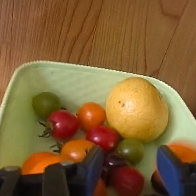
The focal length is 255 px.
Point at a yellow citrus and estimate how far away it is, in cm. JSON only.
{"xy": [136, 109], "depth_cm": 22.9}
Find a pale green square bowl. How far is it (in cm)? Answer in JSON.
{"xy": [15, 97], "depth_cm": 20.5}
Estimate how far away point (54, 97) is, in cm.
24.4
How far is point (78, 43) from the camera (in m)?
0.265
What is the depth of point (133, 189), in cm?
18.5
